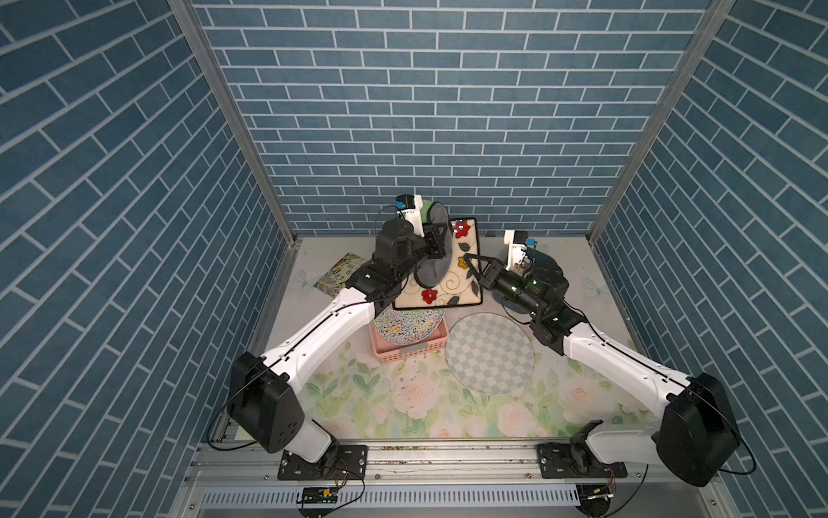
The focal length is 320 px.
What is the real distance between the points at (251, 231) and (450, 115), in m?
0.71
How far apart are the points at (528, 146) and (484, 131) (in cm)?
14.9
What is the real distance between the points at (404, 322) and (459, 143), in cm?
57.1
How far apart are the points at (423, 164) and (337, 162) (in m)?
0.28
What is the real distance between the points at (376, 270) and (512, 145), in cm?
64.7
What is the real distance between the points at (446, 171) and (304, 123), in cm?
44.9
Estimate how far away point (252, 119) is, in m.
0.92
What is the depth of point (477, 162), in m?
1.03
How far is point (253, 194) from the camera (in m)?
1.02
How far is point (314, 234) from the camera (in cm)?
126.9
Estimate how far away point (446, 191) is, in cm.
111.7
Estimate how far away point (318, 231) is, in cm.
125.2
